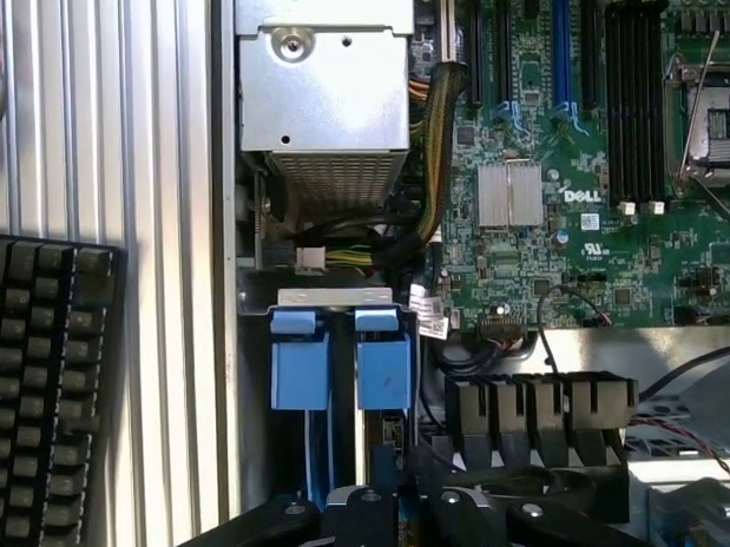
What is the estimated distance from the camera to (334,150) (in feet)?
0.561

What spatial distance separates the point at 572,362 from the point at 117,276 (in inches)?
12.79

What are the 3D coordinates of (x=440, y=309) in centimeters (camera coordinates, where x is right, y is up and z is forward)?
(4.1, -2.0, 25.2)

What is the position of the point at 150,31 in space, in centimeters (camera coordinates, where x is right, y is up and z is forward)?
(-15.6, 17.6, 33.6)

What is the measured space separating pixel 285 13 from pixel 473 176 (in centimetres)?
18.2

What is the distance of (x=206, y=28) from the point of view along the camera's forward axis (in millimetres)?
338

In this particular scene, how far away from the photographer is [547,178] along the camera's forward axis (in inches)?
12.61

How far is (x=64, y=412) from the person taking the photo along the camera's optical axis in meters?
0.293

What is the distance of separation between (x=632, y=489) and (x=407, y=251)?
6.76 inches

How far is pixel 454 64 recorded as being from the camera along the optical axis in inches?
9.68

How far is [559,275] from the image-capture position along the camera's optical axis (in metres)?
0.319

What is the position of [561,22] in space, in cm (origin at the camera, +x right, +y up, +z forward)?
(13.5, 17.2, 31.8)

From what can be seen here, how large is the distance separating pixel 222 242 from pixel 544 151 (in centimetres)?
24.5

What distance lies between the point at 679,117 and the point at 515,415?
24.7cm

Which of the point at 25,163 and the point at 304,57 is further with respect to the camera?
the point at 25,163

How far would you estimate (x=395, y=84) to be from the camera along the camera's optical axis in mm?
172

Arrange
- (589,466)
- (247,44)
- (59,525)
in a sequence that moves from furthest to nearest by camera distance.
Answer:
1. (59,525)
2. (589,466)
3. (247,44)

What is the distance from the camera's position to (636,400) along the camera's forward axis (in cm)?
24.6

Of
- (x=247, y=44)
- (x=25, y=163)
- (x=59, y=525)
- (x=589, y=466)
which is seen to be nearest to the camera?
(x=247, y=44)

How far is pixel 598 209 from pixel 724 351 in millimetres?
118

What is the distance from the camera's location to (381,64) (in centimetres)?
17.2

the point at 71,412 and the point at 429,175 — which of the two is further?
the point at 71,412
